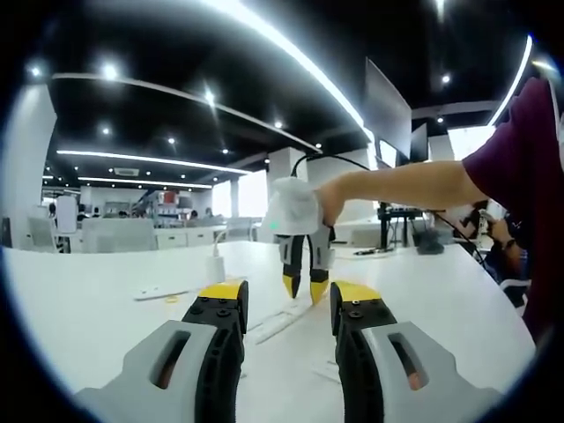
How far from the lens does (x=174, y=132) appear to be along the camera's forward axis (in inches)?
126.97

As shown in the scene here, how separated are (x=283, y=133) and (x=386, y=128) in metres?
3.496

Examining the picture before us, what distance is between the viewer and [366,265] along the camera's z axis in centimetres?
49.2

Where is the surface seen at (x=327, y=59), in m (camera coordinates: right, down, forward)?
(0.534, -1.958, 1.884)

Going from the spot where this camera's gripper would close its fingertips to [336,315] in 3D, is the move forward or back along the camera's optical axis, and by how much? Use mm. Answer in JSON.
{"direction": "back", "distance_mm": 41}

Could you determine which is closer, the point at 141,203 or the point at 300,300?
the point at 300,300

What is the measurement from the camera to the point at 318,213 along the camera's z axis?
0.263m

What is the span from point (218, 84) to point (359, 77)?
83.82 inches

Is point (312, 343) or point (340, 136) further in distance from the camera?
point (340, 136)

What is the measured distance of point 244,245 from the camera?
1.017 metres

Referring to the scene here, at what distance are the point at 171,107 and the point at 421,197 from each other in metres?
3.566

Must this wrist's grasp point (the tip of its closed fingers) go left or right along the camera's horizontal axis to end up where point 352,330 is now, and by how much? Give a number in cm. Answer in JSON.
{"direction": "right", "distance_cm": 3.0}

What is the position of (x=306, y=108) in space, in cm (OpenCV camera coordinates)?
(35.8, -184.3, 318.6)

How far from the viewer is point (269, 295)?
1.150ft

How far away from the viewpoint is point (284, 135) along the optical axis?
4.230m

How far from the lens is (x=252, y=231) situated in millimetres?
3102

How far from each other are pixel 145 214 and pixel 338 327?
642.8cm

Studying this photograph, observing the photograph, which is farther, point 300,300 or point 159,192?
point 159,192

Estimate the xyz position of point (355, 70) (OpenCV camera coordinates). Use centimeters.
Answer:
(99.8, -198.1, 207.3)

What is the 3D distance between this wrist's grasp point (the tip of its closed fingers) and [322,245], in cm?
16.4

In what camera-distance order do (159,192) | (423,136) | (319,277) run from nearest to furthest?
(319,277) → (423,136) → (159,192)

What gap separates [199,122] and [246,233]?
7.704ft

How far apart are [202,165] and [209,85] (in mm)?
3149

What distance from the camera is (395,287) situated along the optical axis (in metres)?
0.312

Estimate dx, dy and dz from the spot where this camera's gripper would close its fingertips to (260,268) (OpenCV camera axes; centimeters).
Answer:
(-8.2, 14.3, 43.7)

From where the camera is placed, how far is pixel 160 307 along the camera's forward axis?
25.2 centimetres

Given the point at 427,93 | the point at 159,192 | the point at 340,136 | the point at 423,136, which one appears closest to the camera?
the point at 423,136
